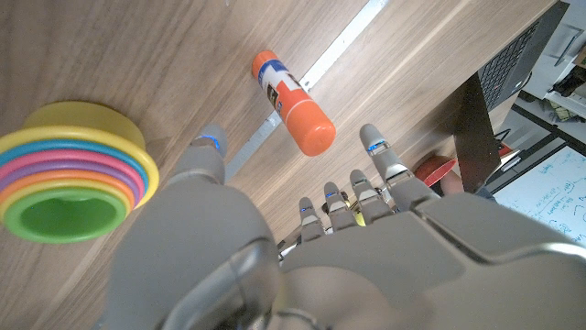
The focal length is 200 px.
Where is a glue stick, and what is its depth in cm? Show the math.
Location: (308, 123)
Endpoints: (277, 111), (305, 92)
Size in the image = √((305 − 277)² + (111 − 92)²) = 34 px
True size ≈ 2.4 cm
Depth = focal length × true size ÷ size in the image = 200 × 2.4 ÷ 34 = 14.1 cm
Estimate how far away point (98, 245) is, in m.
0.25
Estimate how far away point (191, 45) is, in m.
0.15
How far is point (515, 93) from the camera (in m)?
0.68
